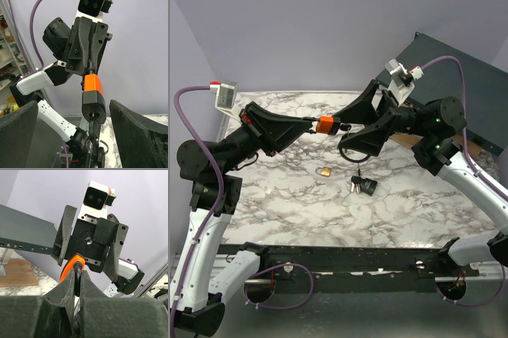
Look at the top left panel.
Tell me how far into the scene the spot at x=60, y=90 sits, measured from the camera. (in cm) 83.0 centimeters
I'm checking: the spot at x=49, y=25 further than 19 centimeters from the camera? yes
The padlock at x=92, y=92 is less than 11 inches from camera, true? yes
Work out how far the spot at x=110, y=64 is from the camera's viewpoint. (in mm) 681 millimeters
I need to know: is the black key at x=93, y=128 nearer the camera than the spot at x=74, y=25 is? yes
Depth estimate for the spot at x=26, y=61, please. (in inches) 28.9 inches
